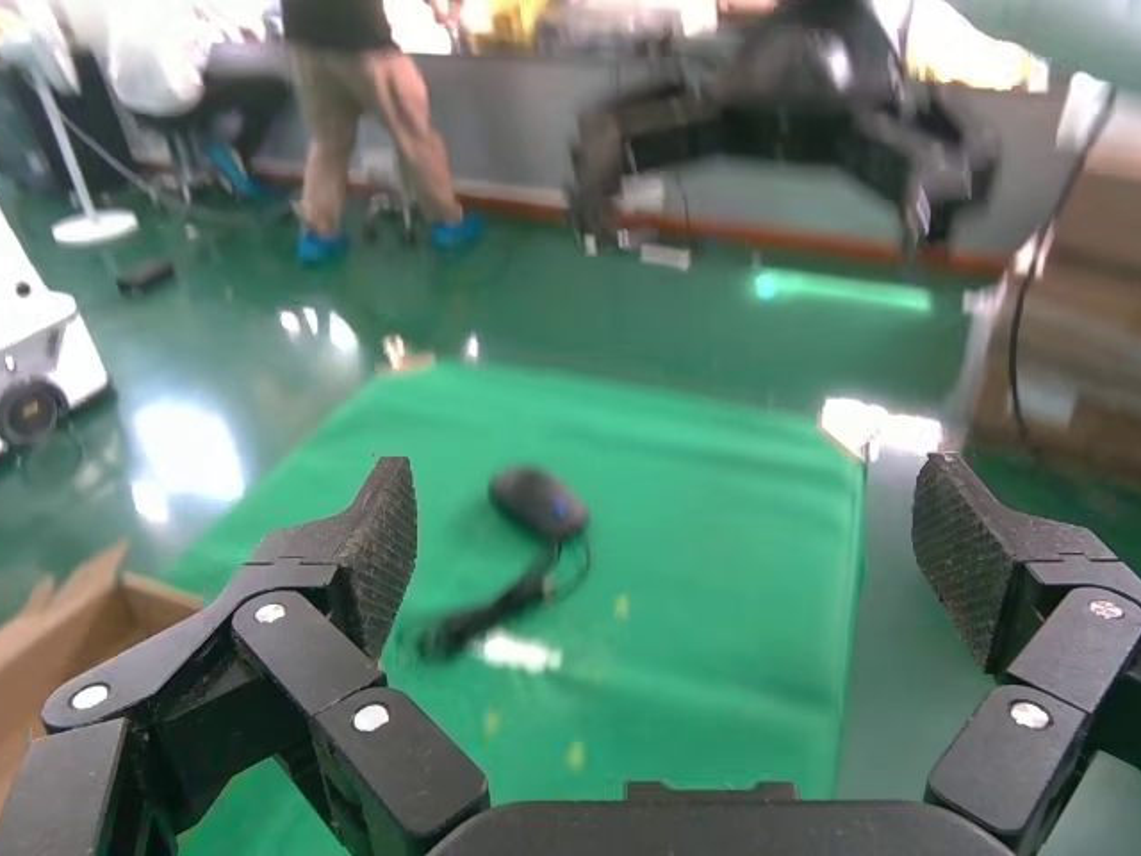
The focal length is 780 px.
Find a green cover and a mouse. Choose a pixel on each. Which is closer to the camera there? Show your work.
Green cover: pixel (692, 694), depth ~ 57.6 cm
Mouse: pixel (535, 500), depth ~ 70.6 cm
Compare the depths: 57.6 < 70.6
Closer to the camera: green cover
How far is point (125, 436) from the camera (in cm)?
221.3
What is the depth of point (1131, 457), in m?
1.795
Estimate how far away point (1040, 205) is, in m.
2.659
